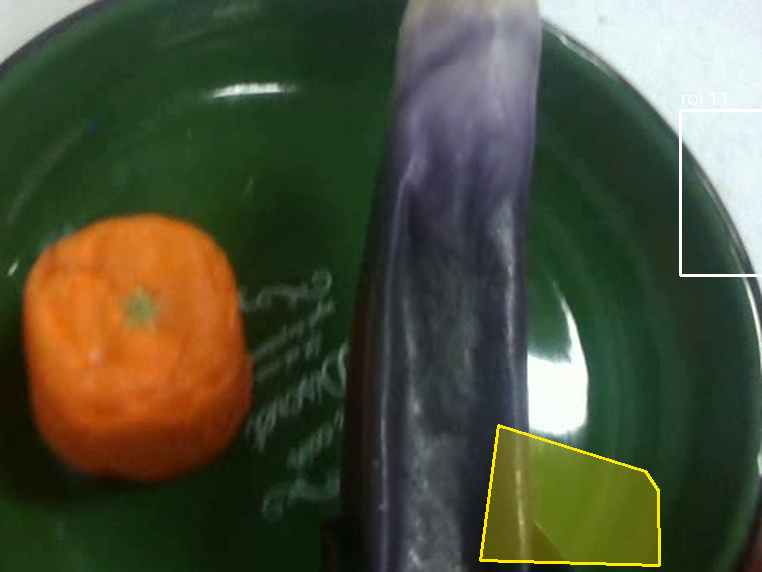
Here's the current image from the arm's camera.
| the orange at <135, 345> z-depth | 21.8 cm. |
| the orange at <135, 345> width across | 5.0 cm. |
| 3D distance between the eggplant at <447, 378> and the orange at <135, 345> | 8.1 cm. |
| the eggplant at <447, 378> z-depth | 16.3 cm. |
